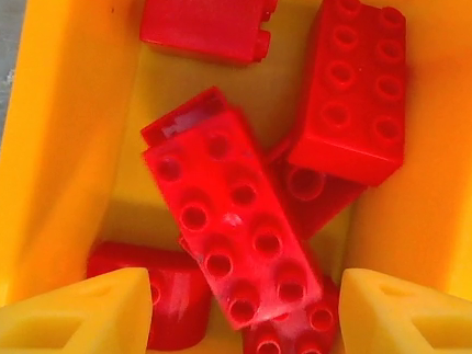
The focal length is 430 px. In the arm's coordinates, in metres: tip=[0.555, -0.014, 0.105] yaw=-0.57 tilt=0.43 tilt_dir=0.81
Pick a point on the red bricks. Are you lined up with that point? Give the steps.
Red bricks: pixel (235, 216)
Where the gripper would land: (235, 240)
Offset right in the picture ≈ 0.000 m
Offset up in the picture ≈ 0.008 m
Picture right, in the arm's axes = (cos(yaw), sin(yaw)) = (cos(-0.57), sin(-0.57)) = (0.842, -0.540)
Picture up, in the arm's axes = (-sin(yaw), cos(yaw)) = (0.540, 0.842)
Move = offset right * picture right + offset up * picture up = 0.000 * (0.842, -0.540) + 0.008 * (0.540, 0.842) = (0.004, 0.007) m
New position = tip + move = (0.555, -0.014) + (0.004, 0.007) = (0.559, -0.007) m
Distance to move = sqrt(0.004^2 + 0.007^2) = 0.008 m
Lined up (within 0.02 m)? 0.008 < 0.02, so yes
